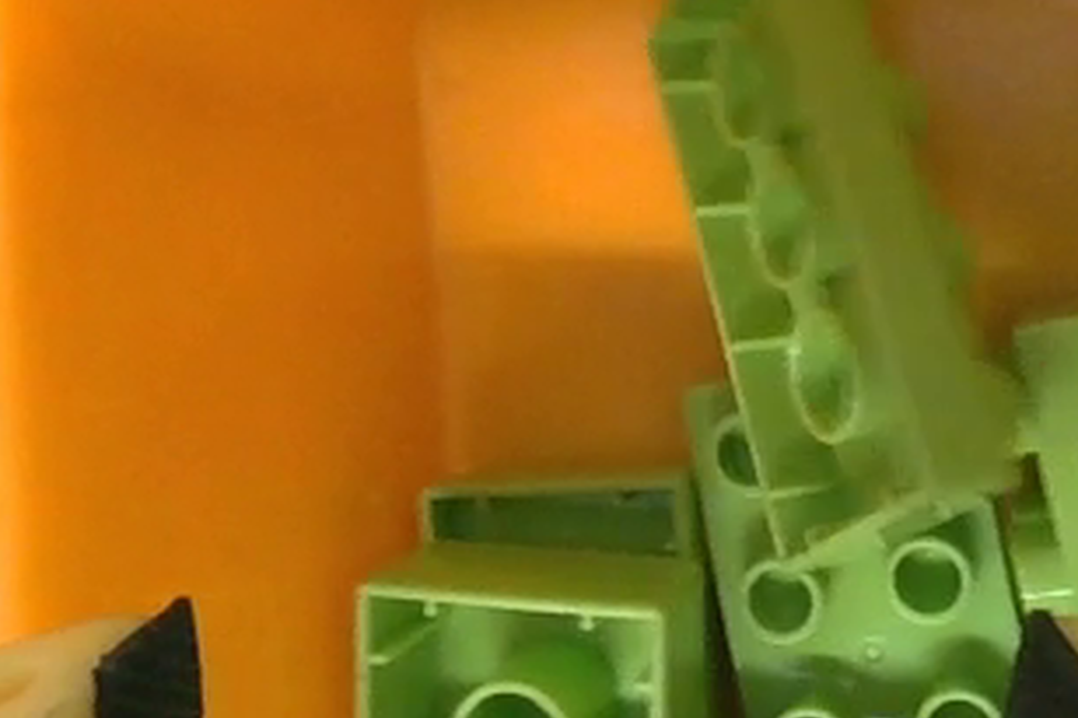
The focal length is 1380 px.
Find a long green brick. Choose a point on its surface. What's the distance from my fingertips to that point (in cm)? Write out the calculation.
Where the fingertips would meet: at (601, 686), depth ~ 9.3 cm
Long green brick: at (876, 397), depth ~ 13.0 cm
Forward = object depth - fingertip depth = 13.0 - 9.3 = 3.7 cm
Right of the fingertips ~ 2.6 cm
Down from the fingertips ~ -1.3 cm
Distance = sqrt(forward**2 + right**2 + down**2) = sqrt(3.7**2 + 2.6**2 + (-1.3)**2) = 4.7 cm
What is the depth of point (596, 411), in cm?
17.1
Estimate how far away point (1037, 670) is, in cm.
8.8
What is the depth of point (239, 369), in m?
0.135
